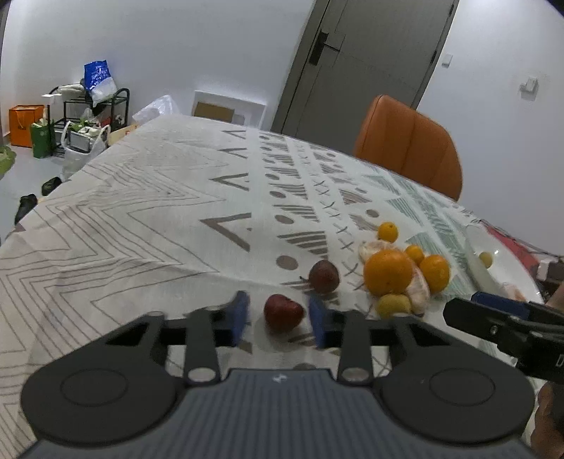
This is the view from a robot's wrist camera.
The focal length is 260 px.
Question: If the image's left-right axis were reversed, which side of the orange located at (388, 271) would the dark red fruit located at (282, 313) be on: right or left?
Answer: right

Question: If the dark red fruit located at (282, 313) should be pushed toward the orange located at (388, 271), do the fingers go on its right or left side in the camera image?
Answer: left

